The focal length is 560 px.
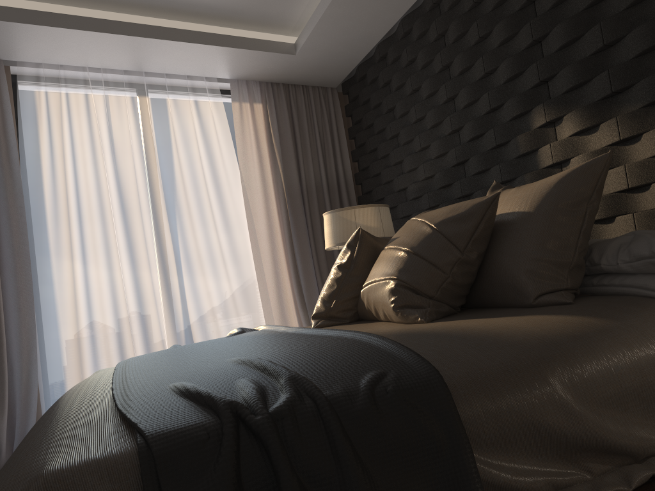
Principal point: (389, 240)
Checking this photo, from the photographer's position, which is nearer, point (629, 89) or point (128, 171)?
point (629, 89)

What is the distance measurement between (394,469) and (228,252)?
11.6 feet

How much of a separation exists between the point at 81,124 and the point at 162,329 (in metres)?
1.51

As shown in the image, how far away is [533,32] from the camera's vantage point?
8.77ft

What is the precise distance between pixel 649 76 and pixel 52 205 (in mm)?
3558

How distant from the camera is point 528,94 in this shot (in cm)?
277

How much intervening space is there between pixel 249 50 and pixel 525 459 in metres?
3.55

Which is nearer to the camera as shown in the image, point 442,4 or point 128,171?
point 442,4

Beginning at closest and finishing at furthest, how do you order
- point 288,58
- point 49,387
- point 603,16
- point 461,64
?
point 603,16
point 461,64
point 49,387
point 288,58

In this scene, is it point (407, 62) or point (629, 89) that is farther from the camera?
point (407, 62)

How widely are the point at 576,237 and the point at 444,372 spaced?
0.85 metres

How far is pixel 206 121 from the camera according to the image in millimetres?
4302

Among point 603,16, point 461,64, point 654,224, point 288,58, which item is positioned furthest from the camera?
point 288,58

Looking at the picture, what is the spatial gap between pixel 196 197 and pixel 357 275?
2.39 meters

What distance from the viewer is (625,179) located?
228cm

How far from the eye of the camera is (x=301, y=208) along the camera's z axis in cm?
458

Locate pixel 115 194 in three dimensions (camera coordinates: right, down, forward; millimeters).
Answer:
(-1918, -321, 3941)

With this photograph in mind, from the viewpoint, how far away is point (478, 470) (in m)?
1.08

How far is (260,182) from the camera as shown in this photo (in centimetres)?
449

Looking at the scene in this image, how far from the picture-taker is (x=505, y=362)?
1243 mm

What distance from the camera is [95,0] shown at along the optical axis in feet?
11.2

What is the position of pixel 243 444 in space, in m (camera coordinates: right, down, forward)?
(-0.25, 0.34, 0.94)

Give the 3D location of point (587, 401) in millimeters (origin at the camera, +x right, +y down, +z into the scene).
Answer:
(439, 358, 1248)
